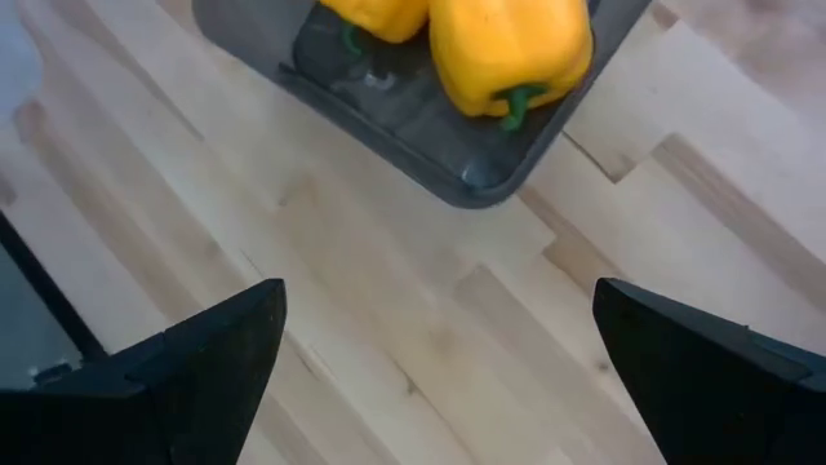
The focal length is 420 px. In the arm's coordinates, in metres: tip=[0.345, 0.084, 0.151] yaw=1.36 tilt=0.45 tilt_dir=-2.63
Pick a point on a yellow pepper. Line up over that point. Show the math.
Yellow pepper: pixel (511, 45)
Where the gripper would land: (507, 254)
Offset right in the picture: about 0.008 m
Offset up in the picture: about 0.098 m
Picture right, in the arm's axes = (cos(yaw), sin(yaw)) = (cos(1.36), sin(1.36)) = (0.209, 0.978)
Picture up, in the arm's axes = (-sin(yaw), cos(yaw)) = (-0.978, 0.209)
Move = offset right * picture right + offset up * picture up = 0.008 * (0.209, 0.978) + 0.098 * (-0.978, 0.209) = (-0.094, 0.028) m
New position = tip + move = (0.345, 0.084) + (-0.094, 0.028) = (0.251, 0.112) m
Distance to move = sqrt((-0.094)^2 + 0.028^2) = 0.098 m
Lined up to begin with (within 0.02 m)? 0.098 >= 0.02, so no
